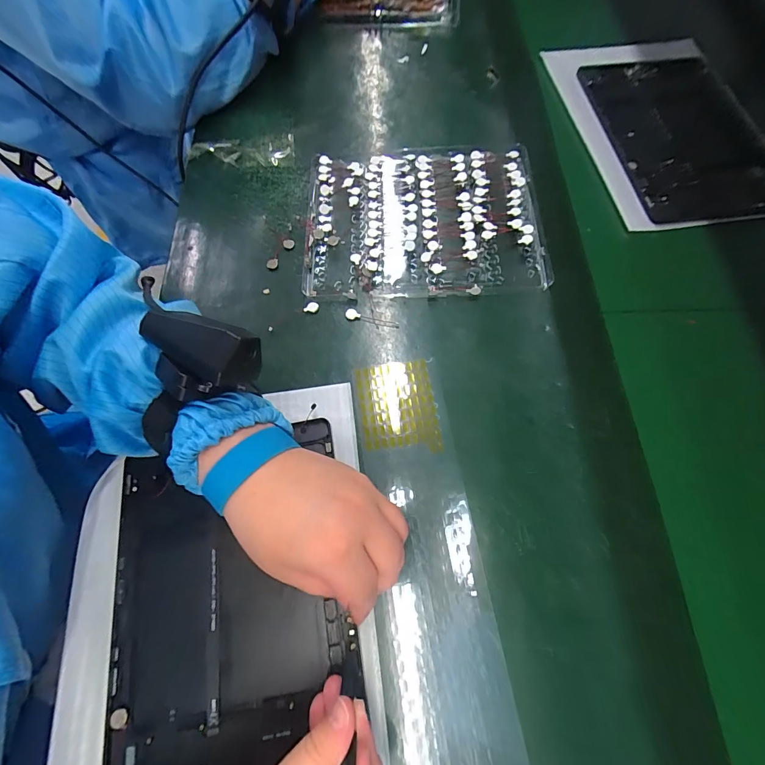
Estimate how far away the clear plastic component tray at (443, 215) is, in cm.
34.2
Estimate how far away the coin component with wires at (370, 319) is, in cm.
31.7
